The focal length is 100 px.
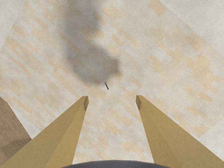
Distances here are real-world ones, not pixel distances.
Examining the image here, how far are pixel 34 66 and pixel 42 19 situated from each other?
0.396 ft

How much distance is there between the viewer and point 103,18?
8.64 inches

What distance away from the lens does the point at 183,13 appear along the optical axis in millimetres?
199

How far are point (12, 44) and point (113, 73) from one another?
0.915ft

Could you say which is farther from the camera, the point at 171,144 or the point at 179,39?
the point at 179,39

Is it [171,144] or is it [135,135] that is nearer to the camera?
[171,144]

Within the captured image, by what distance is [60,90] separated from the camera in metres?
0.263

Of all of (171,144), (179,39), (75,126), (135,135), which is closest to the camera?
(171,144)

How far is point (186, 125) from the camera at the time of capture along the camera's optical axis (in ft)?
0.767

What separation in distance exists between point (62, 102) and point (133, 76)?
0.202 metres

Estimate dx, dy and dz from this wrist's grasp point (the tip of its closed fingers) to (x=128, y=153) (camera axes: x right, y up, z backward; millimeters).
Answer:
(45, -169, -141)

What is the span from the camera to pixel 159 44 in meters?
0.213

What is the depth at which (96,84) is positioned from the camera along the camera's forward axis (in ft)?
0.809

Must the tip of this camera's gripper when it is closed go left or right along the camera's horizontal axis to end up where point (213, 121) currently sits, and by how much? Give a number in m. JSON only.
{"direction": "right", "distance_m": 0.231}

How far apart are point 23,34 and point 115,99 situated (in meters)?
0.287

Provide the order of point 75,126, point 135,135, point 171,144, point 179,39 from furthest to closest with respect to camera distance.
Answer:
point 135,135
point 179,39
point 75,126
point 171,144

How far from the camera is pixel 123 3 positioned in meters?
0.209

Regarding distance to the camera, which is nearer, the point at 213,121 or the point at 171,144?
the point at 171,144

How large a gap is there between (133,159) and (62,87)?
272mm

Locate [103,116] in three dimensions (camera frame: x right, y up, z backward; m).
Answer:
(-0.024, -0.086, -0.259)

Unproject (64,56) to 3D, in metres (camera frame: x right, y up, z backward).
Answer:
(-0.119, 0.070, -0.246)

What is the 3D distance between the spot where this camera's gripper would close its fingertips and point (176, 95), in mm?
180

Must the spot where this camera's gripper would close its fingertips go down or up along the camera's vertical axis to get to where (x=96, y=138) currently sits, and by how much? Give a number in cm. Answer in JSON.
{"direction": "down", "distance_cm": 13.1}

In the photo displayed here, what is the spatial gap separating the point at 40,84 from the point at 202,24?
0.402 metres

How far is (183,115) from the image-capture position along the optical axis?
0.758 feet

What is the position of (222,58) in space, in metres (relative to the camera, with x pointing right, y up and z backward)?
(0.228, 0.053, -0.202)

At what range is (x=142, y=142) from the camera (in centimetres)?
25.6
